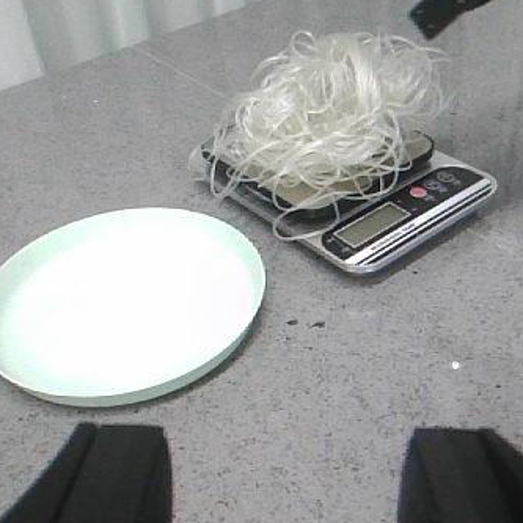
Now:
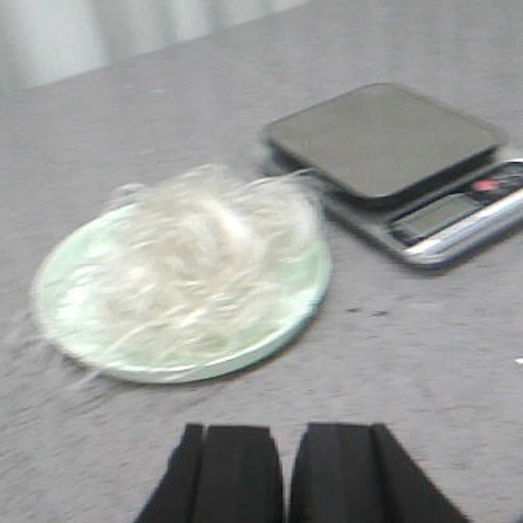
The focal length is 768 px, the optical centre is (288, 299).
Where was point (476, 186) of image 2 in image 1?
[412, 193]
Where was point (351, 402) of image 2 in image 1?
[288, 416]
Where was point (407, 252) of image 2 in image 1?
[343, 262]
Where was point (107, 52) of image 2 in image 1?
[43, 63]
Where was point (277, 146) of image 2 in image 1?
[216, 158]
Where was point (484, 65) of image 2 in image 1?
hidden
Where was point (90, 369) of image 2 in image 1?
[30, 397]
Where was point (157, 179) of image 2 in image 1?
[96, 195]
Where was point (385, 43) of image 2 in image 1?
hidden
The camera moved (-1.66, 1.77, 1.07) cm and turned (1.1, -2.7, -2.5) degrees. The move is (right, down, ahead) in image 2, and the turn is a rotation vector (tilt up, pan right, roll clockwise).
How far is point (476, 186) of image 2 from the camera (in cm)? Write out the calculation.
In image 1: (412, 193)
Lens distortion: small
Corrected for the turn = (412, 193) rotated by (-1.1, 2.7, 2.5) degrees = (453, 213)
Shift in y = 213 - 186 = 27 px
Pixels from centre = 213 - 299 = -86 px
Depth = (focal length * move down - pixels from centre * move ahead) / shift = (768 * 1.77 - (-86) * 1.07) / 27 = (1359.36 - (-92.02)) / 27 = 1451.38 / 27 = 53.8 cm
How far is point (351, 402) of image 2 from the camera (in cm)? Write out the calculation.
In image 1: (288, 416)
Lens distortion: small
Corrected for the turn = (288, 416) rotated by (-1.1, 2.7, 2.5) degrees = (319, 432)
Shift in x = 319 - 351 = -32 px
Pixels from centre = 319 - 288 = 31 px
Depth = (focal length * move right - pixels from centre * move ahead) / shift = (768 * (-1.66) - 31 * 1.07) / (-32) = (-1274.88 - 33.17) / (-32) = -1308.05 / (-32) = 40.9 cm
